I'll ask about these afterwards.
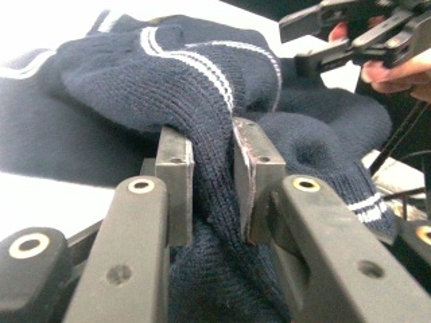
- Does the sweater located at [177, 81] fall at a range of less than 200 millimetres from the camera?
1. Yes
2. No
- 1
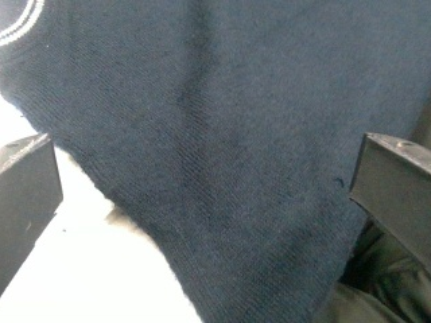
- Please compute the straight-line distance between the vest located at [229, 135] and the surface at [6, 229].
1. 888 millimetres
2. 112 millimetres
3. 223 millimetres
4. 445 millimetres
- 2
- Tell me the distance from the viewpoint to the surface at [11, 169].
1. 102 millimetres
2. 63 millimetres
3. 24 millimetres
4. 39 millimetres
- 2
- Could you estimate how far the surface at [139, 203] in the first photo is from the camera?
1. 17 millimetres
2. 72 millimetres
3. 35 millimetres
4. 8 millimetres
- 2
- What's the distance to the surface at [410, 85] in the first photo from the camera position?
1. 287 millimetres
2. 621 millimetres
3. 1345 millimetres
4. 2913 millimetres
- 1
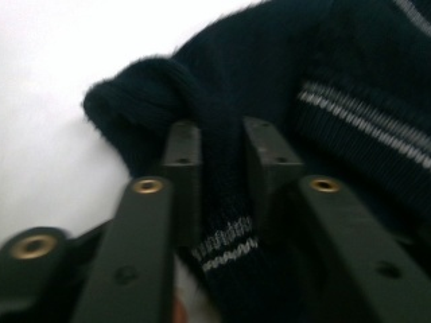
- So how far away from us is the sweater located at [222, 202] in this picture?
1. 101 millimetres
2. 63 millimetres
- 1
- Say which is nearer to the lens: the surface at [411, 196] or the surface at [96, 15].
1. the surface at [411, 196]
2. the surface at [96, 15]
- 1
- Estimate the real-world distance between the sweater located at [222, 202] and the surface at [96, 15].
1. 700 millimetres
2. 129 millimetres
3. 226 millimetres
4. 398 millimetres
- 2
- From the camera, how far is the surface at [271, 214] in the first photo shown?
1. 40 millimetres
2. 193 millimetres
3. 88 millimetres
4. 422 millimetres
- 3
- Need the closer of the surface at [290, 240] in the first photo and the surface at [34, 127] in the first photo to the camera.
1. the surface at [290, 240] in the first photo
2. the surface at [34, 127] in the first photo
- 1
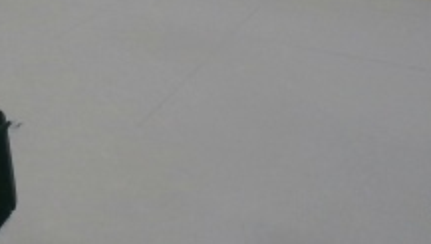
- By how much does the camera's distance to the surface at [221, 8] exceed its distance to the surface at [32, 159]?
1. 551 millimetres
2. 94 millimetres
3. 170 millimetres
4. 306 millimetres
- 3
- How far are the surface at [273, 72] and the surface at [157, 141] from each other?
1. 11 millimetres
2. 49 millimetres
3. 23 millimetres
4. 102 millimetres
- 4
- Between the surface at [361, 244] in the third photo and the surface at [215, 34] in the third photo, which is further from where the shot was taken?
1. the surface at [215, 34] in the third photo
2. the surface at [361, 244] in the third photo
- 1
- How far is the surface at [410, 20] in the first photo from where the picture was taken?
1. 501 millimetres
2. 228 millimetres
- 2
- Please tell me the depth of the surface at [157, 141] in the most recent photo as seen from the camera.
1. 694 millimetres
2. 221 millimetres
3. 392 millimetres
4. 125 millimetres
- 2
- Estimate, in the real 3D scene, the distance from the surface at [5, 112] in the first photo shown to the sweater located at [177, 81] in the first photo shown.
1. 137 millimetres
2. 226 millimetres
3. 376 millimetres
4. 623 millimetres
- 1
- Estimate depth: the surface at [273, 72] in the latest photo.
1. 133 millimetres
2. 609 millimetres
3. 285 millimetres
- 3
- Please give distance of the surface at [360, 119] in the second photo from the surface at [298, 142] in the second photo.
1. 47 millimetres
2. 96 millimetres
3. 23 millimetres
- 1
